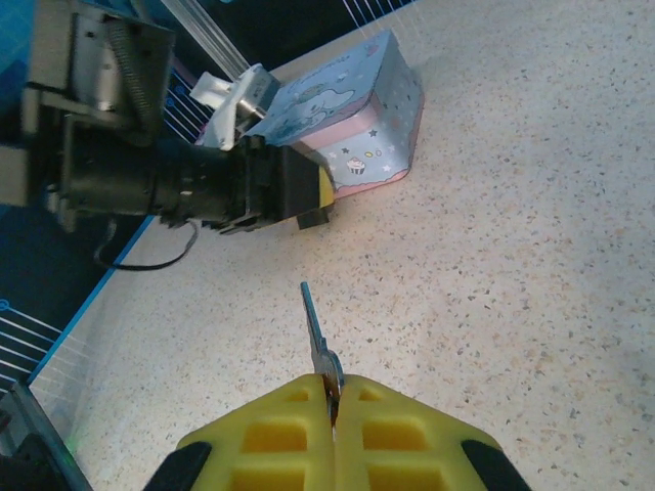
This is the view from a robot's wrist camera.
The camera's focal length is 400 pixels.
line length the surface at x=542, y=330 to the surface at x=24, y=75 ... 32 in
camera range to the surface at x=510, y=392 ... 8 in
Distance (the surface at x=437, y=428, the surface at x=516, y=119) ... 12 in
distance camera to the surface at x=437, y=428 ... 3 in
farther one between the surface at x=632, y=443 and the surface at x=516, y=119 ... The surface at x=516, y=119
